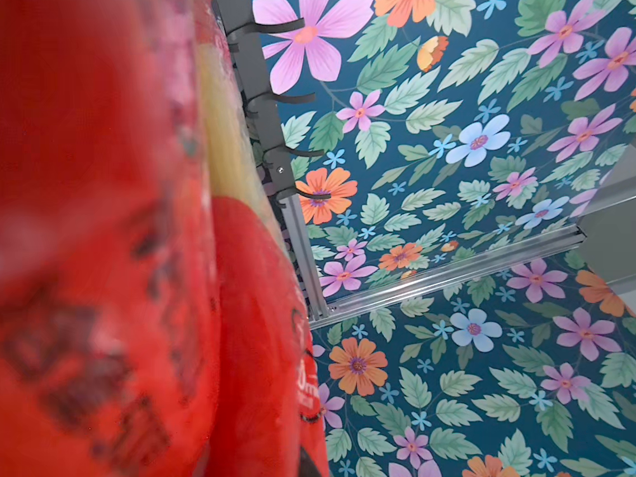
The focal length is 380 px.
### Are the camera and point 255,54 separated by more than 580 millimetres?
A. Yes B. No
B.

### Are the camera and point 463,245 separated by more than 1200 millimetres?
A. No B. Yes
A.

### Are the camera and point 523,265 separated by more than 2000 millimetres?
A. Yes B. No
B.

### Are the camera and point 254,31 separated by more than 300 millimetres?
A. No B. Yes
B.

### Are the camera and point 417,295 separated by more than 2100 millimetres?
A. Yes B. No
B.

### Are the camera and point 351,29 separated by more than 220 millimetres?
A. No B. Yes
B.

